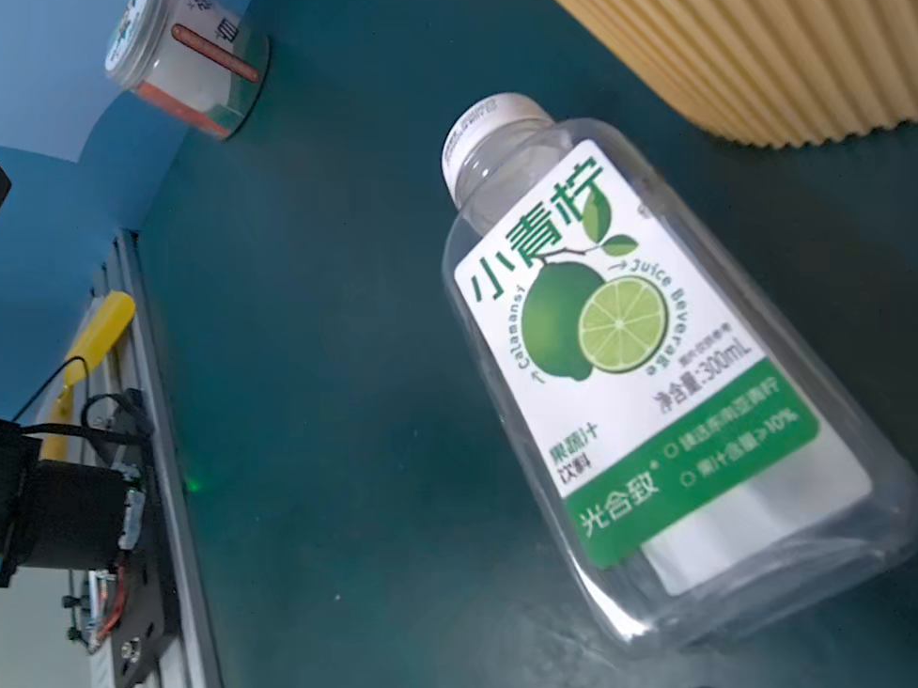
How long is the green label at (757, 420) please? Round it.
~5 cm.

